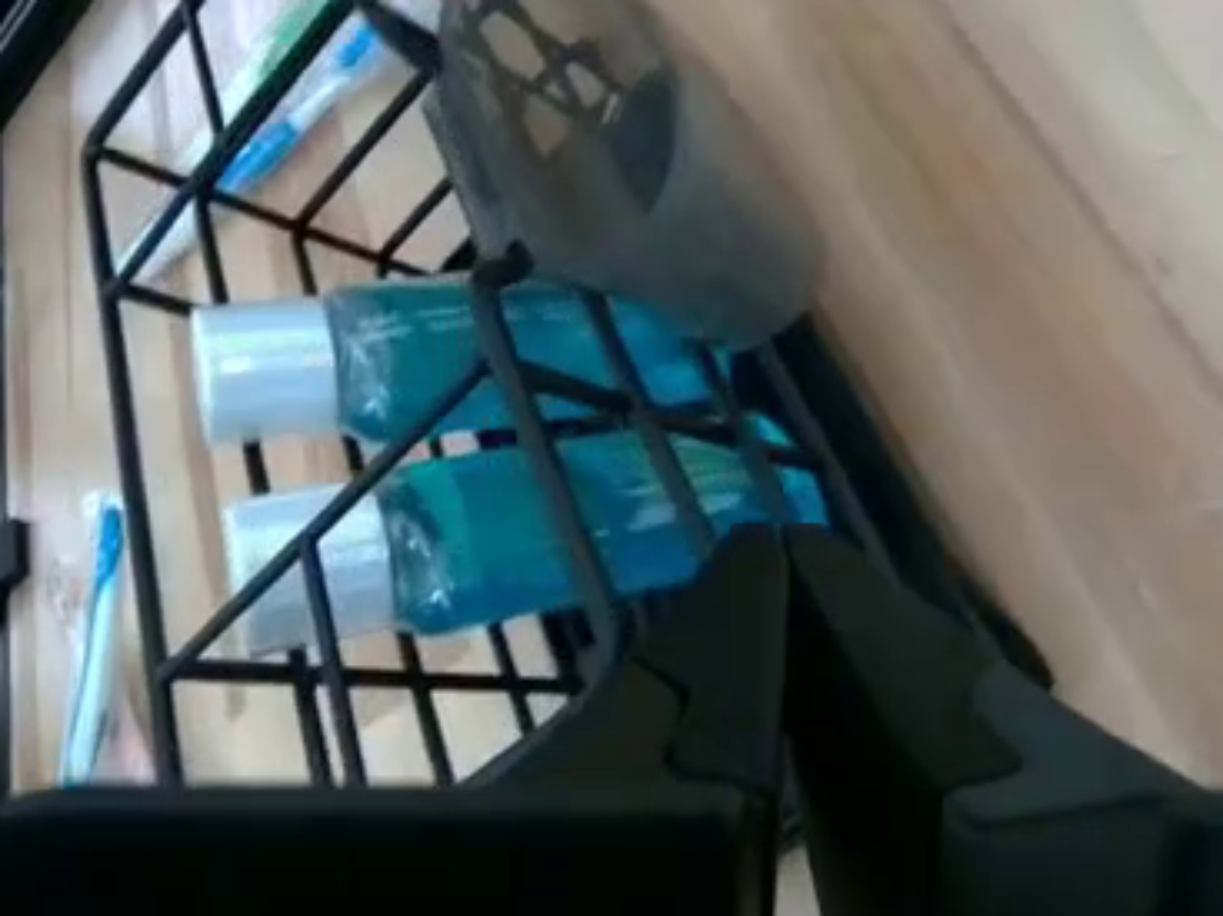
[request] The white cap at (264,348) — how wide is it in reality?
[reply] about 2.0 cm
[request] How far does the white cap at (264,348) lie from the point of view of this shot?
[reply] about 16.3 cm
[request] Work out how far the toothbrush at (94,664) is from the white cap at (264,348).
[reply] about 21.4 cm
